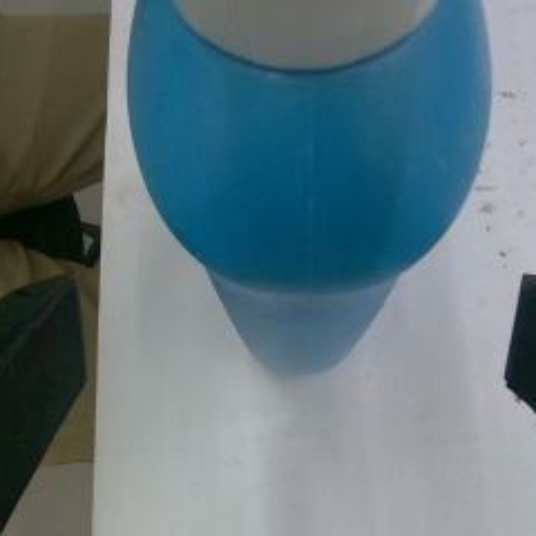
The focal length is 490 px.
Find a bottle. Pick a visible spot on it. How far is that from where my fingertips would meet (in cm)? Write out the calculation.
Where the fingertips would meet: at (288, 295), depth ~ 11.2 cm
Bottle: at (309, 168), depth ~ 5.6 cm
Ahead = object depth - fingertip depth = 5.6 - 11.2 = -5.6 cm
Right of the fingertips ~ -0.2 cm
Down from the fingertips ~ -1.8 cm
Distance = sqrt(ahead**2 + right**2 + down**2) = sqrt((-5.6)**2 + (-0.2)**2 + (-1.8)**2) = 5.9 cm
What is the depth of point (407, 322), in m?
0.216
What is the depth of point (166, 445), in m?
0.210
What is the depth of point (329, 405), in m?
0.209
